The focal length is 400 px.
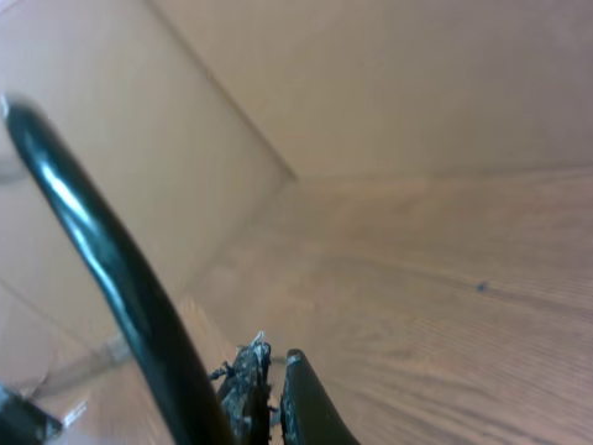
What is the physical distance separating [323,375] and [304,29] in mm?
456

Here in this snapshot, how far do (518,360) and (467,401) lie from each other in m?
0.050

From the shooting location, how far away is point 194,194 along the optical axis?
972mm

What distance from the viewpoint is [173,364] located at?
52mm

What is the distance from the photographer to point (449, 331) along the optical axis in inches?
14.81

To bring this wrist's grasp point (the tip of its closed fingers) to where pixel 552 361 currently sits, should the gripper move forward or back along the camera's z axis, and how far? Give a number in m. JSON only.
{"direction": "forward", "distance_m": 0.203}

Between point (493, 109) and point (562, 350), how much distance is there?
0.258 meters

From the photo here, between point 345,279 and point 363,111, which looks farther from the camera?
point 363,111

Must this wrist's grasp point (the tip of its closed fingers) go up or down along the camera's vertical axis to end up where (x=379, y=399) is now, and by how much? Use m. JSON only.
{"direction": "down", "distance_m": 0.129}

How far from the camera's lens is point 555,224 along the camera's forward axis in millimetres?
386

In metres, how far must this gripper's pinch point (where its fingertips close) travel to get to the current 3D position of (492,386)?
0.283

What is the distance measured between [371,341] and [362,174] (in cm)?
37.7

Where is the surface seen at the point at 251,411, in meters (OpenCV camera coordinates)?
(-0.007, 0.030, 0.064)

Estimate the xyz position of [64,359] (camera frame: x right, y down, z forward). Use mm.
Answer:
(-512, 302, 862)

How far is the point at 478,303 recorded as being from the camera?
37.8 cm

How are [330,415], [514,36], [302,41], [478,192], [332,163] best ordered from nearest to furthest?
[330,415] → [514,36] → [478,192] → [302,41] → [332,163]

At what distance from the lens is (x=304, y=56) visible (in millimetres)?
606

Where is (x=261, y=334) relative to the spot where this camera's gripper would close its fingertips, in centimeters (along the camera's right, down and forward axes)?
(-4.9, 13.0, 49.4)

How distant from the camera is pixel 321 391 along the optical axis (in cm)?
7.1

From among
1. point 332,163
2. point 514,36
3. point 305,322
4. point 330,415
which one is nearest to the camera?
point 330,415

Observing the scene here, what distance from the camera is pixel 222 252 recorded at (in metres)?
0.975

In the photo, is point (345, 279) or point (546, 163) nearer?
point (546, 163)

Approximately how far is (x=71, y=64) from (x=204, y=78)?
0.289 meters

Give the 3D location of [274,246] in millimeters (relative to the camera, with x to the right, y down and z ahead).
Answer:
(-43, 48, 791)

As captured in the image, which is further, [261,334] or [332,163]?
[332,163]

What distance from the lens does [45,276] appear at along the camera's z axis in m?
0.834

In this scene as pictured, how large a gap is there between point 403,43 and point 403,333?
320mm
